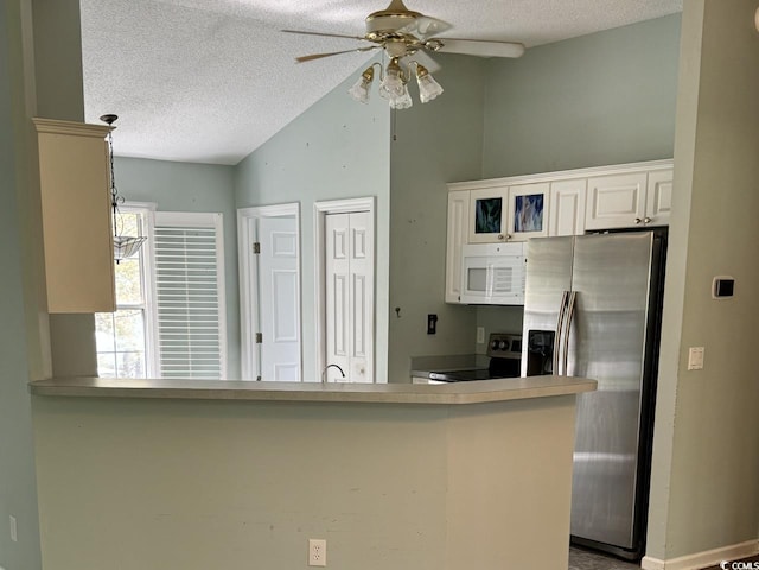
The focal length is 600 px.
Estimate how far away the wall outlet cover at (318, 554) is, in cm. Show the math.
Edge pixels: (317, 539), (317, 566)
Physical span ≈ 11.0 cm
Span in the image = 566 - 539 = 27 px
Distance from the camera = focal length × physical span / span in the image = 600 × 11.0 / 27 = 244.4 cm
